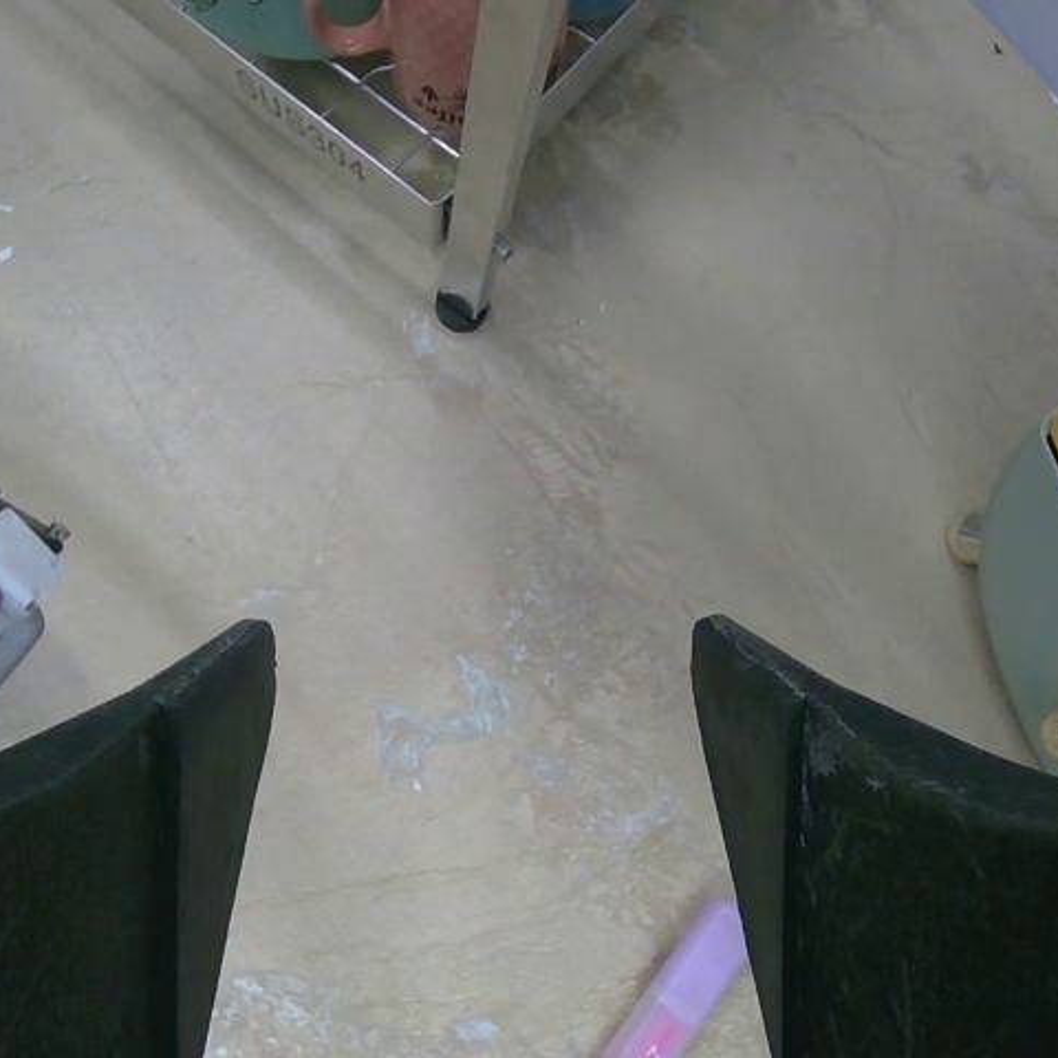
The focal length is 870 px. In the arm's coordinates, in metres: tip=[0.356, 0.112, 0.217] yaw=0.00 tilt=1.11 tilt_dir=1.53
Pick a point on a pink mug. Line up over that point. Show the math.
Pink mug: at (426, 34)
Where the gripper would land: (446, 687)
Gap right in the picture ≈ -0.012 m
Gap up in the picture ≈ 0.225 m
Picture right, in the arm's axes = (cos(yaw), sin(yaw)) = (cos(0.00), sin(0.00)) = (1.000, 0.000)
Picture up, in the arm's axes = (-sin(yaw), cos(yaw)) = (0.000, 1.000)
Move = gap right × picture right + gap up × picture up = -0.012 × (1.000, 0.000) + 0.225 × (0.000, 1.000) = (-0.012, 0.225) m
Target = tip + move = (0.356, 0.112) + (-0.012, 0.225) = (0.344, 0.337) m
Length of the move = √((-0.012)² + 0.225²) = 0.225 m
Lined up already (within 0.02 m)? 0.225 ≥ 0.02, so no
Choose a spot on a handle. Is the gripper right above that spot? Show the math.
Handle: at (364, 38)
Where the gripper would land: (446, 687)
Gap right in the picture ≈ -0.035 m
Gap up in the picture ≈ 0.236 m
Picture right, in the arm's axes = (cos(yaw), sin(yaw)) = (cos(0.00), sin(0.00)) = (1.000, 0.000)
Picture up, in the arm's axes = (-sin(yaw), cos(yaw)) = (0.000, 1.000)
Move = gap right × picture right + gap up × picture up = -0.035 × (1.000, 0.000) + 0.236 × (0.000, 1.000) = (-0.035, 0.236) m
Target = tip + move = (0.356, 0.112) + (-0.035, 0.236) = (0.321, 0.348) m
Length of the move = √((-0.035)² + 0.236²) = 0.239 m
Lined up (within 0.02 m)? 0.239 ≥ 0.02, so no
